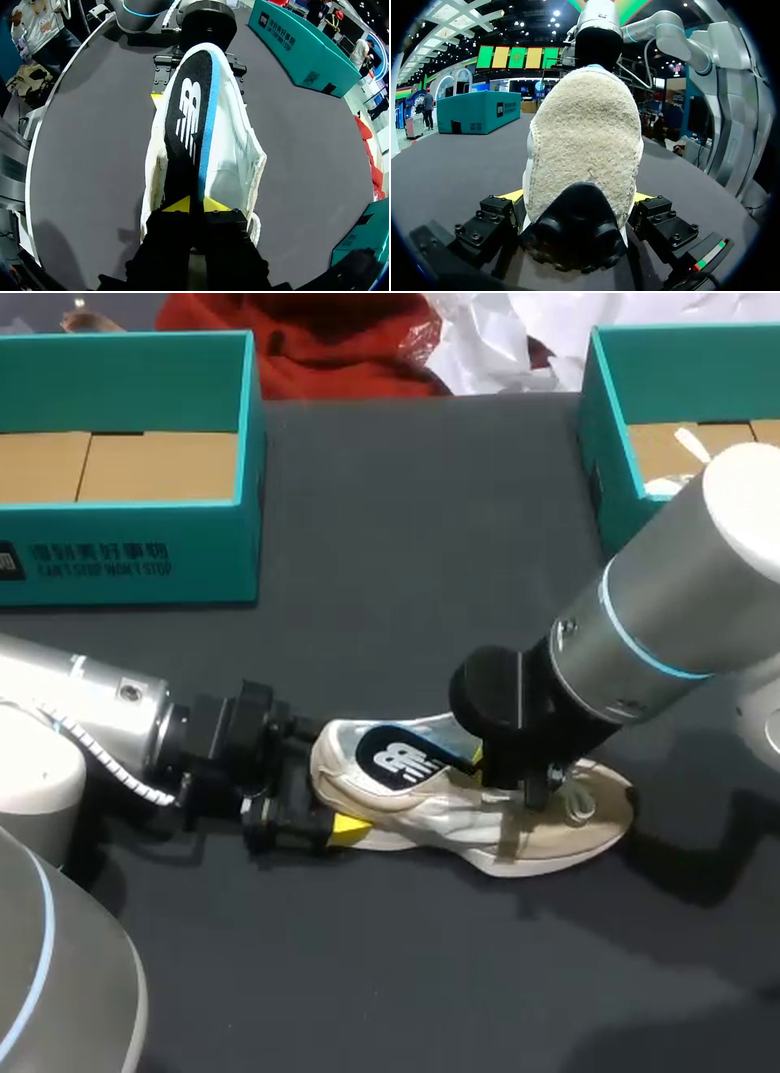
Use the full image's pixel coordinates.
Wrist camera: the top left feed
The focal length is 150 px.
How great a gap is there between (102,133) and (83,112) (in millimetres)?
76

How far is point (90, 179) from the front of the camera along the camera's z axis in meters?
0.17

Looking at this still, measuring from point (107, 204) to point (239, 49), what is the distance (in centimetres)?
43.6

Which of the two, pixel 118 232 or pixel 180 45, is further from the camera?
pixel 180 45

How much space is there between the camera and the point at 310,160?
0.683 feet

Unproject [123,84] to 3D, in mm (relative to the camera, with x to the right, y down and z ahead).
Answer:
(-135, -114, 237)

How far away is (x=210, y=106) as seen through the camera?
98 millimetres

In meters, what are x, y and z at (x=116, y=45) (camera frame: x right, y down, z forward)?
(-0.222, -0.284, 0.299)

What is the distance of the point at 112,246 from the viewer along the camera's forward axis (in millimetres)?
138

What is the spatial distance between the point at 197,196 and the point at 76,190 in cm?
19.1

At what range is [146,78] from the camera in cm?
24.6

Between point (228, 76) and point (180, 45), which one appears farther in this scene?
point (180, 45)

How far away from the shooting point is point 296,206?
17.6 centimetres

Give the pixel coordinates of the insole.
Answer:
[187,123]

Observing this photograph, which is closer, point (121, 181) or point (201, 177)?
point (201, 177)

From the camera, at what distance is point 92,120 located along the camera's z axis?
0.672 feet

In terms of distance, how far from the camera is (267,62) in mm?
304

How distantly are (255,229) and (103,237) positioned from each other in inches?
8.10

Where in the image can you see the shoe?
(238,171)
